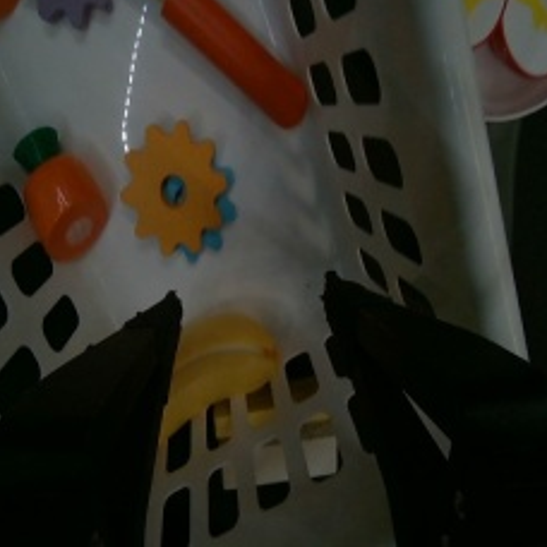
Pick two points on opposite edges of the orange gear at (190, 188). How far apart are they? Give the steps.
Actual span ≈ 5.4 cm
Endpoints: (125, 188), (226, 188)
Apparent span = 226 - 125 = 101 px
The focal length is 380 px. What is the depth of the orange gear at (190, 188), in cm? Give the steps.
Depth = focal length * actual span / apparent span = 380 * 5.4 / 101 = 20.3 cm
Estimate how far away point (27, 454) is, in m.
0.069
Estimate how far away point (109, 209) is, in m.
0.220
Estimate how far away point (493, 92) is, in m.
0.189
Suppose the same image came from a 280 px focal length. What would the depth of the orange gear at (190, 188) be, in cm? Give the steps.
Depth = focal length * actual span / apparent span = 280 * 5.4 / 101 = 15.0 cm
